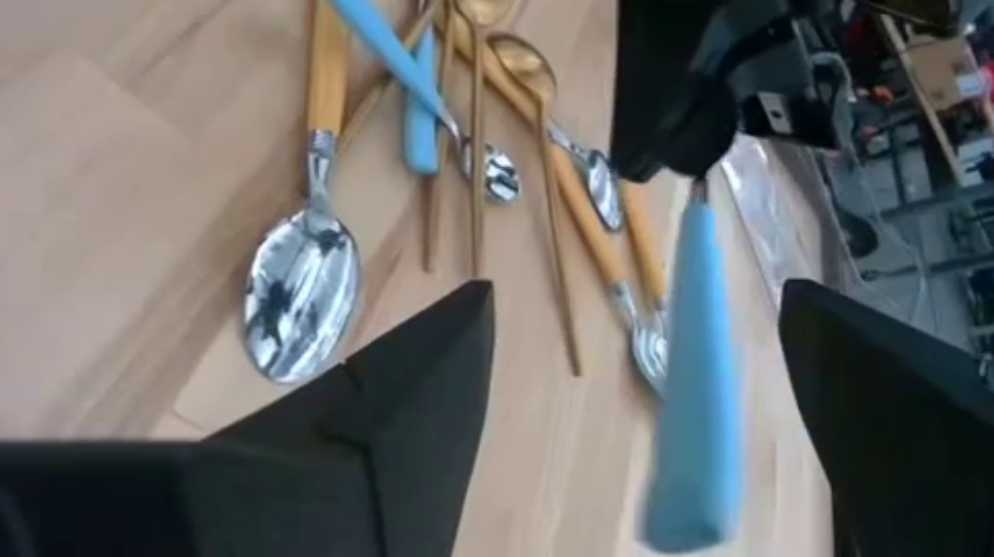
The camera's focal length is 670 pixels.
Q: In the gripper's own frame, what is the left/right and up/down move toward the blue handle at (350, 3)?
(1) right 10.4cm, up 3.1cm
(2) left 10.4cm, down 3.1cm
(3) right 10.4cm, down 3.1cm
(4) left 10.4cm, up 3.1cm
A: 4
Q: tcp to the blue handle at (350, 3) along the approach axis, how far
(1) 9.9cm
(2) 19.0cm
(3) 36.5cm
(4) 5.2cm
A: 2
